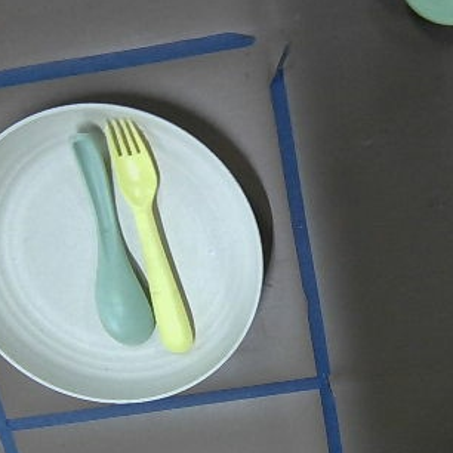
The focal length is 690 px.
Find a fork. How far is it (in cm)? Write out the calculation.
Location: (131, 154)
Endpoints: (121, 120), (185, 351)
Size in pixels = sqrt((185 - 121)**2 + (351 - 120)**2) = 240 px
Real size ~ 16.0 cm
Distance = focal length * real size / size in pixels = 690 * 16.0 / 240 = 46.0 cm
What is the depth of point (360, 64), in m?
0.422
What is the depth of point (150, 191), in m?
0.442
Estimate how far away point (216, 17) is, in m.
0.413
